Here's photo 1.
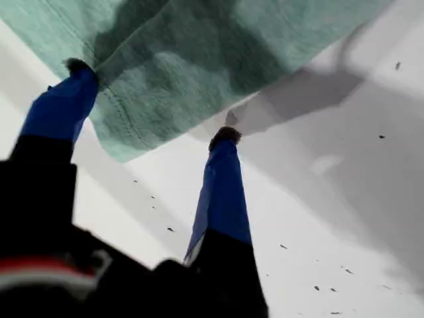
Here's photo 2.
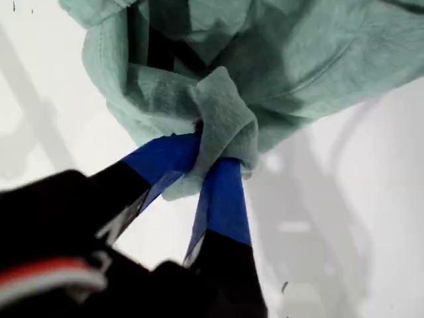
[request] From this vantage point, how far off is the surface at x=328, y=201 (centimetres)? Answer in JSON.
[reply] {"answer_cm": 22}
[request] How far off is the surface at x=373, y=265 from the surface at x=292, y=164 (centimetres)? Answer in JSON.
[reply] {"answer_cm": 9}
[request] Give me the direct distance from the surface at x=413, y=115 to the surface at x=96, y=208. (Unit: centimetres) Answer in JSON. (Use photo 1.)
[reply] {"answer_cm": 20}
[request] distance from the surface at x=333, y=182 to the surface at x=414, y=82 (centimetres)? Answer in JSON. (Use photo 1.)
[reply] {"answer_cm": 5}
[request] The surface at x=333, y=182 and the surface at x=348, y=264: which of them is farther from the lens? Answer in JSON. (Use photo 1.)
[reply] {"answer": "surface at x=348, y=264"}
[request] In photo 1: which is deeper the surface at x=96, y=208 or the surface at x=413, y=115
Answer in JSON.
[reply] {"answer": "surface at x=96, y=208"}
